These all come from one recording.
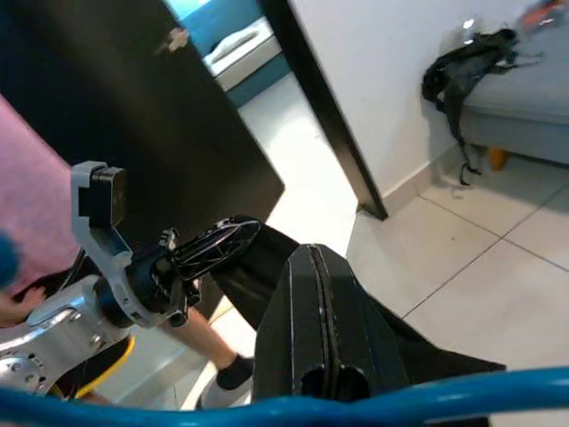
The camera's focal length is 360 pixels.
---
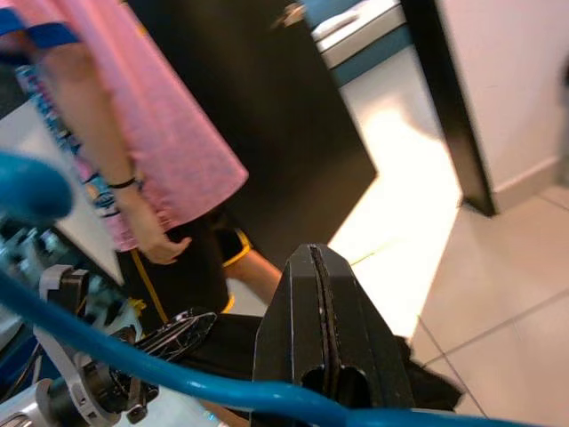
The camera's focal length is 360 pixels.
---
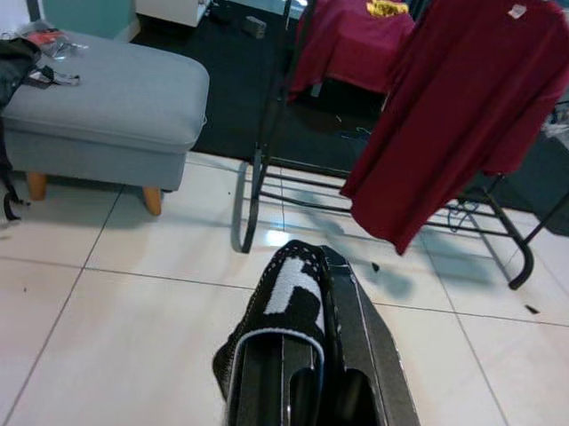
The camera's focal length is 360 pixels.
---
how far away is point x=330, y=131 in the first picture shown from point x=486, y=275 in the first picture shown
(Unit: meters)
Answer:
0.609
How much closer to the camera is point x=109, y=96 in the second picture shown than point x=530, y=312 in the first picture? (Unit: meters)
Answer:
0.280
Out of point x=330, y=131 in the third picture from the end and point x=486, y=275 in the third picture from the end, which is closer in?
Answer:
point x=486, y=275 in the third picture from the end
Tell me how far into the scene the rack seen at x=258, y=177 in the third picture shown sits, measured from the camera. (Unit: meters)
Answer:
1.148
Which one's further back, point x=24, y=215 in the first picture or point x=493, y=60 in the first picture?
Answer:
point x=493, y=60 in the first picture
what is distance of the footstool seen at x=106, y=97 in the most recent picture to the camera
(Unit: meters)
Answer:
0.873
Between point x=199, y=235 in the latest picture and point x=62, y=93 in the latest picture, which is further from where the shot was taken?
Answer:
point x=199, y=235 in the latest picture
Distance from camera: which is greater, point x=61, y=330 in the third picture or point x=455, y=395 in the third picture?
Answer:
point x=455, y=395 in the third picture
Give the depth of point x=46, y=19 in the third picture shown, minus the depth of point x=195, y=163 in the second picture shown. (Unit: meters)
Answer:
0.448
